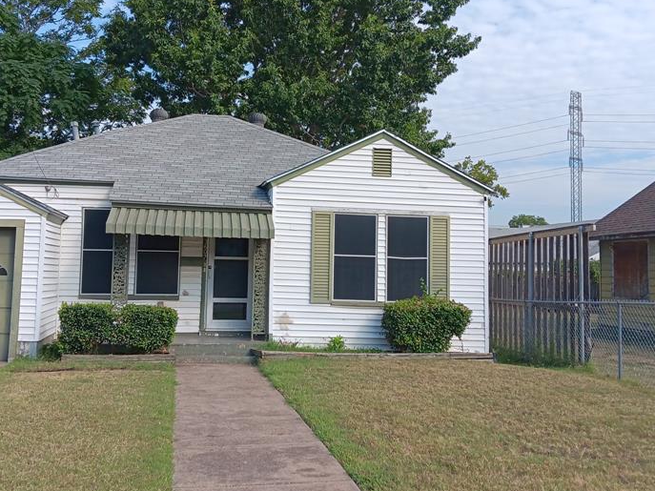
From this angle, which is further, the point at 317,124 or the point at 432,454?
the point at 317,124

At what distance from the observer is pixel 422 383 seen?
32.0 feet

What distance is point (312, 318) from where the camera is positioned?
13.0 m

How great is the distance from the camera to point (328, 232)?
13118mm

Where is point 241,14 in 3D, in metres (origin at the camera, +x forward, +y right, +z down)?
(25.25, -3.09, -8.32)

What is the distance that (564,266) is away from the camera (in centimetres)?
1295

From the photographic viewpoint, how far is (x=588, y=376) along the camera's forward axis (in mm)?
11003

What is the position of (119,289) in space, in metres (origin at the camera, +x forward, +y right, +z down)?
(12.58, -3.69, 0.78)

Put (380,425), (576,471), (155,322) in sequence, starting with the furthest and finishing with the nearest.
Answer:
1. (155,322)
2. (380,425)
3. (576,471)

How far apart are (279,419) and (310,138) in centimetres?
1867

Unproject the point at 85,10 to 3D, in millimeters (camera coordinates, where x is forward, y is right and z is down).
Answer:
(28094, -9785, -9513)

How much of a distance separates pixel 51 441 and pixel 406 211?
27.8 feet

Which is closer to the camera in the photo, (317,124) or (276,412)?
(276,412)

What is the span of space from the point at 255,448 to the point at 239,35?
20.6m

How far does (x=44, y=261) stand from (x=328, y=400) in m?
5.80

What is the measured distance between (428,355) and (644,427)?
522cm

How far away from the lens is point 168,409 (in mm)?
7929

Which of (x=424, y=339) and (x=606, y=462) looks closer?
(x=606, y=462)

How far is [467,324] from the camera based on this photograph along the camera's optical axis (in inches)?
504

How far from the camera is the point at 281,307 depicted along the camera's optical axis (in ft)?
42.4

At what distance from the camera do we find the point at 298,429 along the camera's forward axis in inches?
287

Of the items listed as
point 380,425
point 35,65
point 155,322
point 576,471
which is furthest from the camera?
point 35,65

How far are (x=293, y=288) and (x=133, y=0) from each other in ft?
54.0
